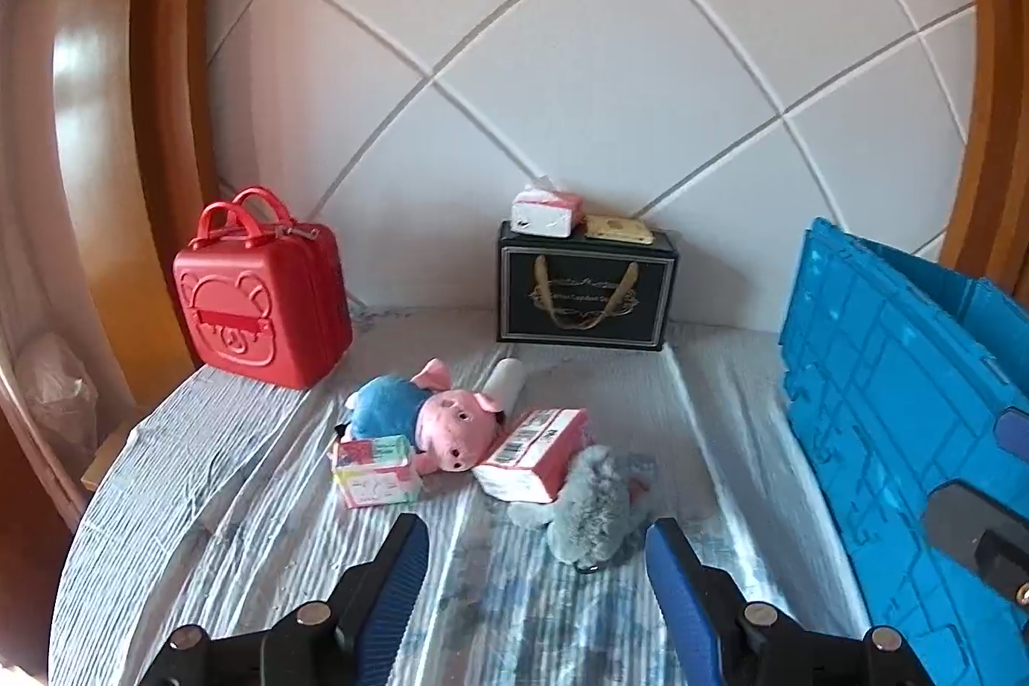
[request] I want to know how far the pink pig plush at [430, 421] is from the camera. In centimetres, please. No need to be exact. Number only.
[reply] 50
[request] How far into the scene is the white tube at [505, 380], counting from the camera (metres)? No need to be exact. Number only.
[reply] 0.61
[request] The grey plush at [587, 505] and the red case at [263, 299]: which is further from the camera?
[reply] red case
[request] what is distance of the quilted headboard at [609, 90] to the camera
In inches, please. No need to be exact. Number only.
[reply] 24
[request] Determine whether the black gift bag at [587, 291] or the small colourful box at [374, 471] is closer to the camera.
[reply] small colourful box
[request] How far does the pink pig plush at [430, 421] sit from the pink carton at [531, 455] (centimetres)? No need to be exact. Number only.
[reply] 12
